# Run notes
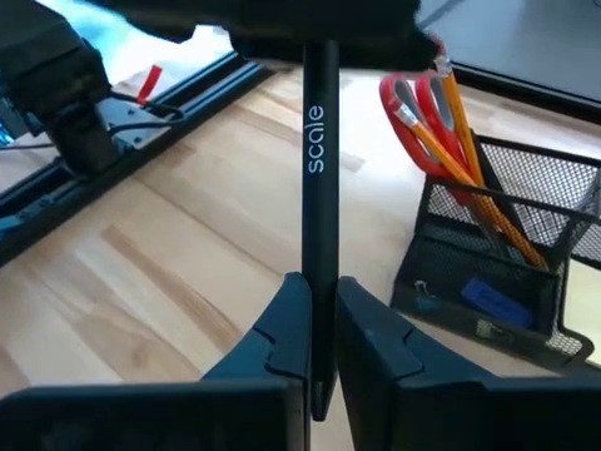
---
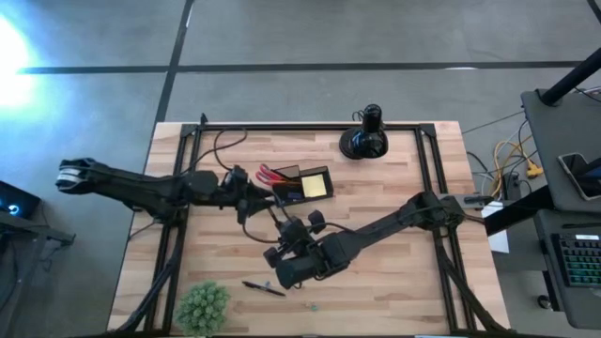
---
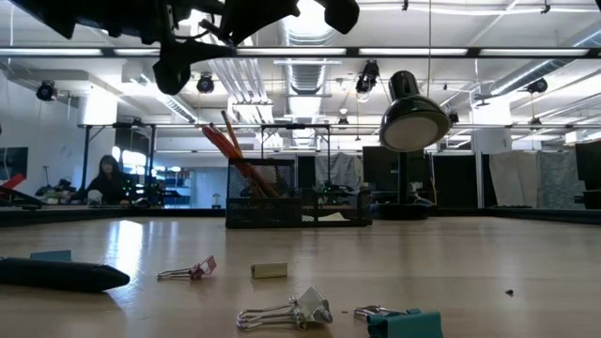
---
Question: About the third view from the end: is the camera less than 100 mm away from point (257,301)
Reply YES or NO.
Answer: NO.

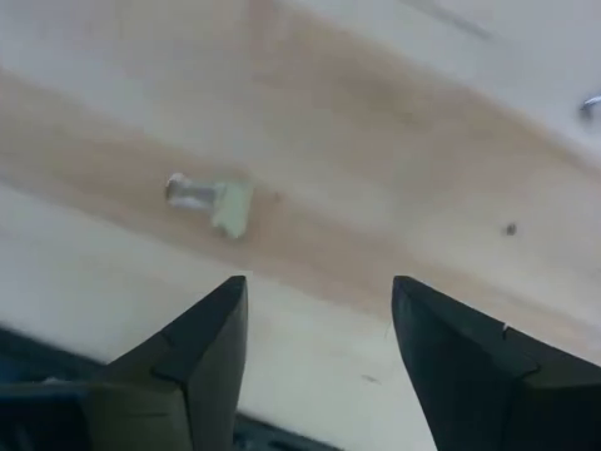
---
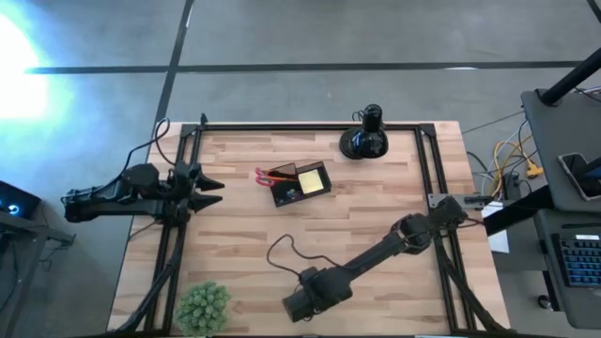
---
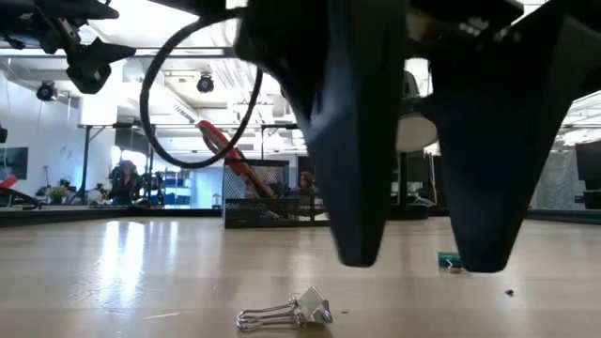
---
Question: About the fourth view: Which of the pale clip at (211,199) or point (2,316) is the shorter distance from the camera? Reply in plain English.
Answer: The closer one is the pale clip at (211,199).

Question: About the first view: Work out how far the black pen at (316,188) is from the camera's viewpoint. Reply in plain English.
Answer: That's 107 mm.

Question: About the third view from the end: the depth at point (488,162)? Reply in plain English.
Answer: Roughly 107 mm from the viewpoint.

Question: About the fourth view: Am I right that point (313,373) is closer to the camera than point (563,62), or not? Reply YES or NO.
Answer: NO.

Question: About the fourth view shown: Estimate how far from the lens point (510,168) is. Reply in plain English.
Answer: The depth is 108 mm.

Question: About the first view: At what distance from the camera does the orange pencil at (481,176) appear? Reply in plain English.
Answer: It's about 296 mm away.

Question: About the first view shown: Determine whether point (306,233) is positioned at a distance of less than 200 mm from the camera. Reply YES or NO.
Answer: YES.

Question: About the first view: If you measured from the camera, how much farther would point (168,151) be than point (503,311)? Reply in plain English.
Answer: Depth difference is 174 mm.

